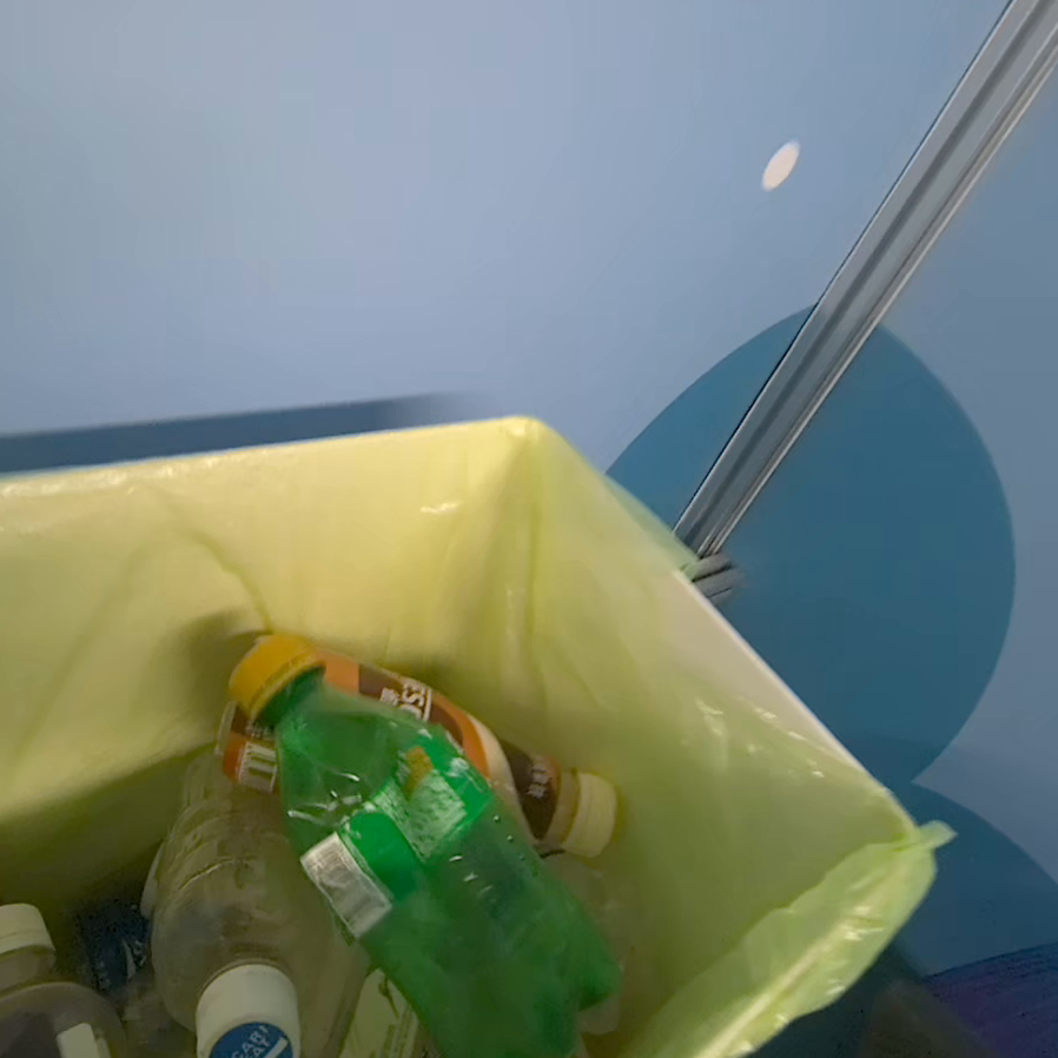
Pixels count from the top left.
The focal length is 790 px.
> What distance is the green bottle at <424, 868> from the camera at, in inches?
Roughly 9.9 in.
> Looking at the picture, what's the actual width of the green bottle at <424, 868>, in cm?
The green bottle at <424, 868>: about 6.1 cm.
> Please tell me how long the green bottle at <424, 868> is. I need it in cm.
16.6 cm end to end.
